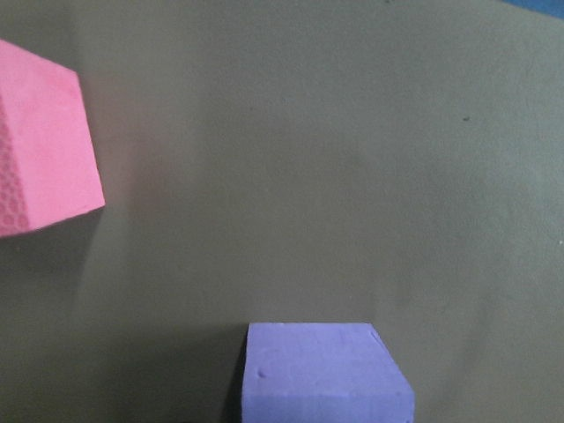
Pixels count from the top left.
- From the camera, how far is the surface at (299, 163)?
a. 11.8 cm
b. 6.8 cm
c. 4.0 cm
d. 20.2 cm
- d
- Depth estimate for the surface at (527, 270), please.
a. 12.1 cm
b. 6.8 cm
c. 3.9 cm
d. 21.3 cm
- d
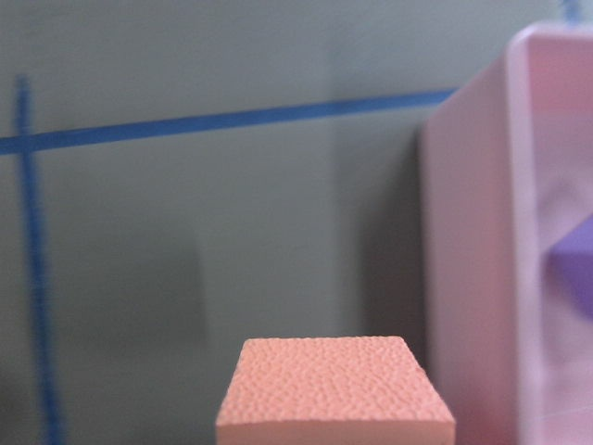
- From the camera, how far is the surface at (311, 59)?
a. 61.0 cm
b. 86.2 cm
c. 43.2 cm
d. 30.6 cm
- d
- Depth estimate for the surface at (587, 336), please.
a. 9.8 cm
b. 5.6 cm
c. 17.1 cm
d. 29.9 cm
- d
